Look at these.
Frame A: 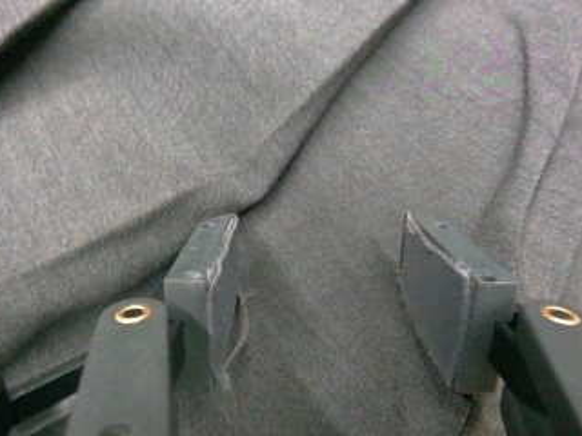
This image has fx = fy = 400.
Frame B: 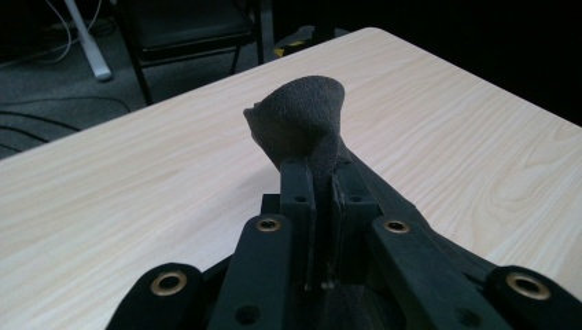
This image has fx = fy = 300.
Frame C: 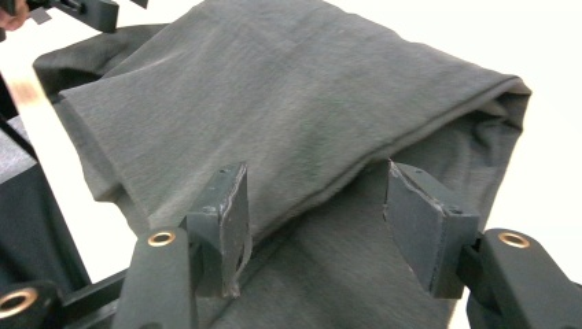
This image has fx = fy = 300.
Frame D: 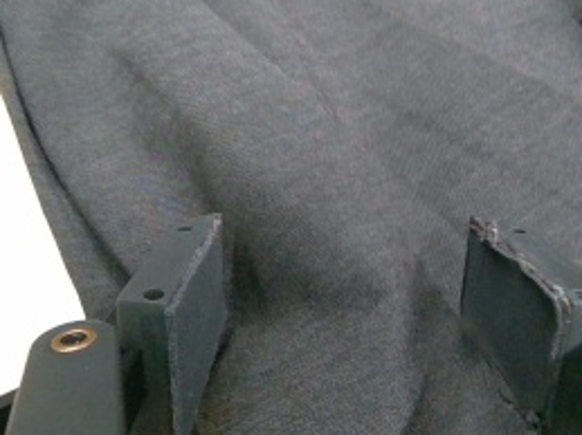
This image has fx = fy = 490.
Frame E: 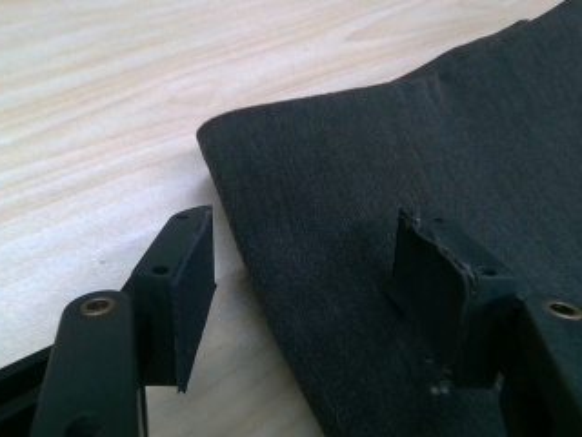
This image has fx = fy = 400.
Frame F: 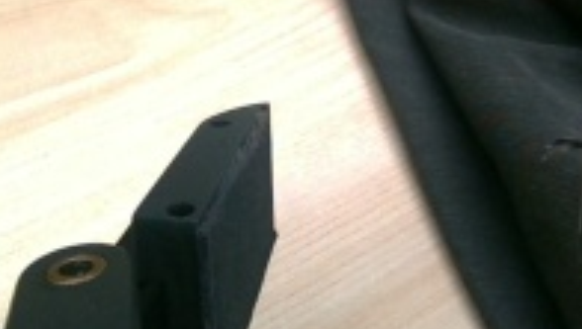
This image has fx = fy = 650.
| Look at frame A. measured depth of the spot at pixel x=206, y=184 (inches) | 3.9 |
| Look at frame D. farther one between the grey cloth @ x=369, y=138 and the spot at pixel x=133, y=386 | grey cloth @ x=369, y=138 |
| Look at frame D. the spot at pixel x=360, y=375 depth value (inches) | 3.7 |
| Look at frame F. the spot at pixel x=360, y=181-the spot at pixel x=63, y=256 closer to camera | spot at pixel x=63, y=256 |
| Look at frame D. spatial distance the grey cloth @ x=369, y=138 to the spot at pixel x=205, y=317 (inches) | 3.8 |
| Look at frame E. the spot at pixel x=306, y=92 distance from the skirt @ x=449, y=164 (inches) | 2.5 |
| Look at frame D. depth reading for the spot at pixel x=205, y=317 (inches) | 3.3 |
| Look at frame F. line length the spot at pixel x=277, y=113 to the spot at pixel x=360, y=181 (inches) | 1.2 |
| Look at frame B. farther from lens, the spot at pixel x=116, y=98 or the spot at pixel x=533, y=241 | spot at pixel x=116, y=98 |
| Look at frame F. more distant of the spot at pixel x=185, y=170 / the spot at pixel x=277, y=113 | spot at pixel x=277, y=113 |
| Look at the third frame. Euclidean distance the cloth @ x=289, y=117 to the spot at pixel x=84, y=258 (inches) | 5.8 |
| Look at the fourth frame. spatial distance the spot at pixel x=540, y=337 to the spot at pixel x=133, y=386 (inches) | 2.4 |
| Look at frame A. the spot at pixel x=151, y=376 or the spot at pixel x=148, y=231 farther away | spot at pixel x=148, y=231 |
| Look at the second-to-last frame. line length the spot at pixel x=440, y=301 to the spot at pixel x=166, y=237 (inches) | 2.3 |
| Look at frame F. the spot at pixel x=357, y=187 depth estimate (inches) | 6.7 |
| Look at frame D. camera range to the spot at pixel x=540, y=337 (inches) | 2.9 |
